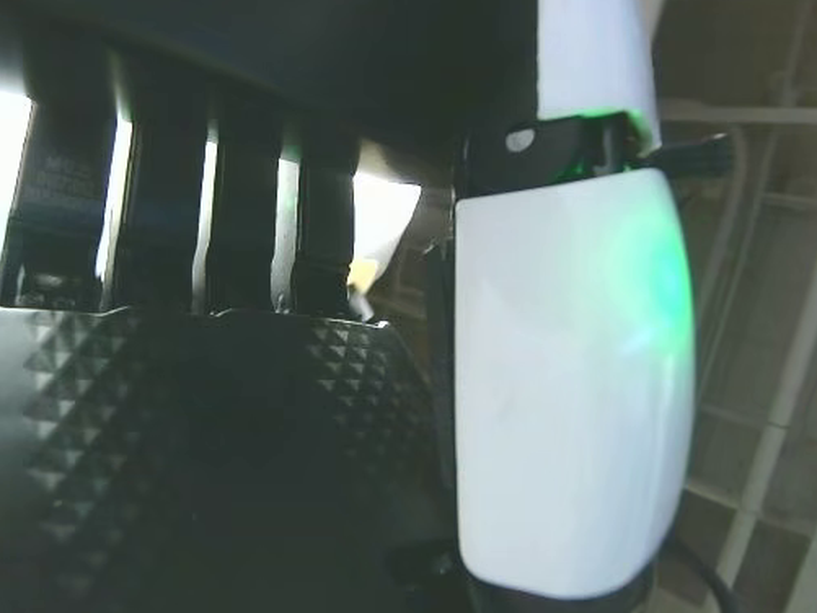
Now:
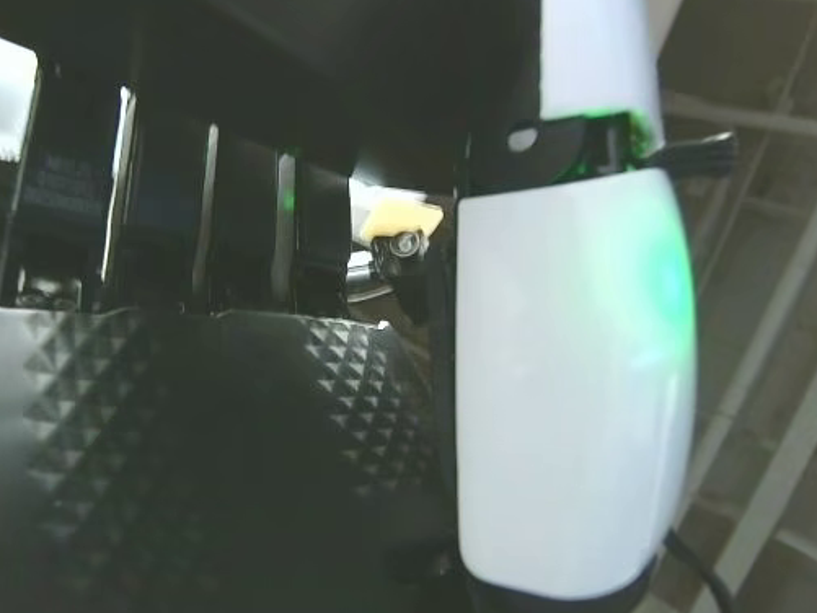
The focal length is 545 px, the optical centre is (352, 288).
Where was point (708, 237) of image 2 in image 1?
[731, 236]
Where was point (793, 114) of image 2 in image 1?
[799, 106]
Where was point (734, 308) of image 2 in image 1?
[771, 310]
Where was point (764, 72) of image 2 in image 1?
[761, 66]
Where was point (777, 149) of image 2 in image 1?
[788, 141]
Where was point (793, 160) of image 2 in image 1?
[807, 150]
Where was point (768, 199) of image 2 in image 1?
[788, 193]
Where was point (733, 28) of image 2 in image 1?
[722, 28]
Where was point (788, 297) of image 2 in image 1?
out of view
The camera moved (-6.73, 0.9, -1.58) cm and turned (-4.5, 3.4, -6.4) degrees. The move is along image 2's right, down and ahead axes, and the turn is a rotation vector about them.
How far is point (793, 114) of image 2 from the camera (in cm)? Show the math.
Match in image 1: (799, 106)
Lens distortion: too large to triangulate
Estimated depth: about 186.6 cm
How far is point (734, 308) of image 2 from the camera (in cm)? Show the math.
Match in image 1: (771, 310)
Lens distortion: too large to triangulate
Estimated depth: about 200.6 cm
